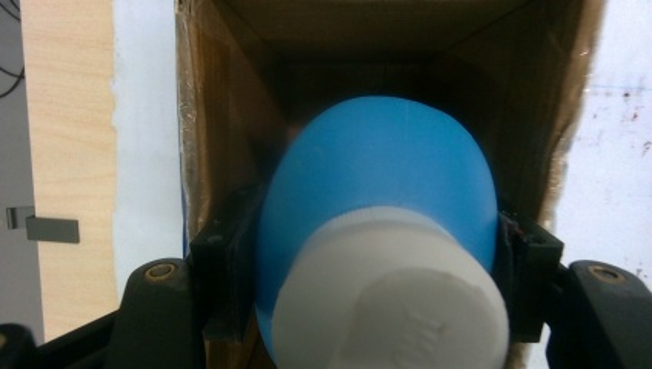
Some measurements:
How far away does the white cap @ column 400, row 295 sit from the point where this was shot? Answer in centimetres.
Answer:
5.0 cm
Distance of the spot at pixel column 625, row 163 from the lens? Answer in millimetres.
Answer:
248 mm
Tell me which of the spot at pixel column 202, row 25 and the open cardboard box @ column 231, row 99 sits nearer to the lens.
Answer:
the spot at pixel column 202, row 25
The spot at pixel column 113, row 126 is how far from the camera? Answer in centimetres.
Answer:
25.5 cm
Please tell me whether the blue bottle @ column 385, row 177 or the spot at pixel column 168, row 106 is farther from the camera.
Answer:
the spot at pixel column 168, row 106
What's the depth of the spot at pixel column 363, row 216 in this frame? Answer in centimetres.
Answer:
6.4 cm
